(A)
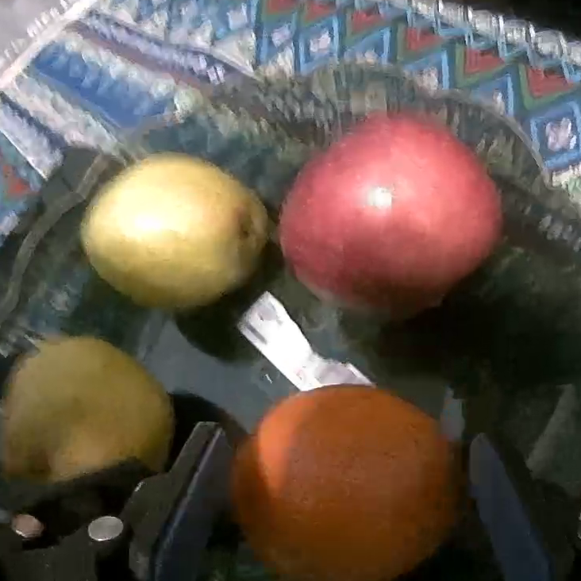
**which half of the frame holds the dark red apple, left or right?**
right

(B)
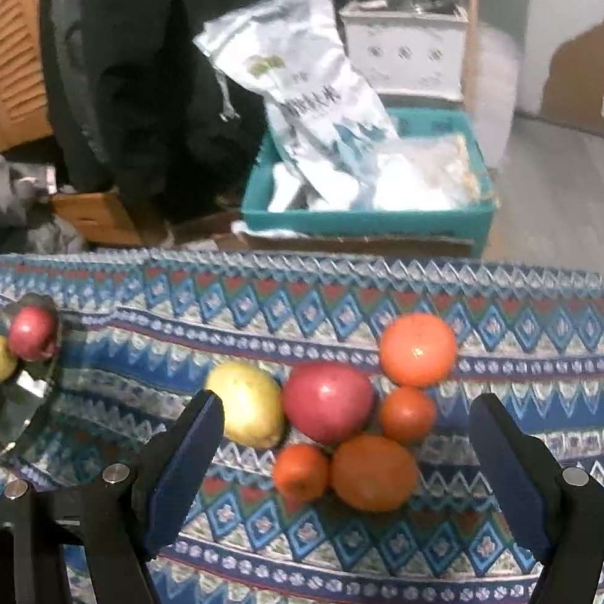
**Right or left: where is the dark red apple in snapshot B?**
left

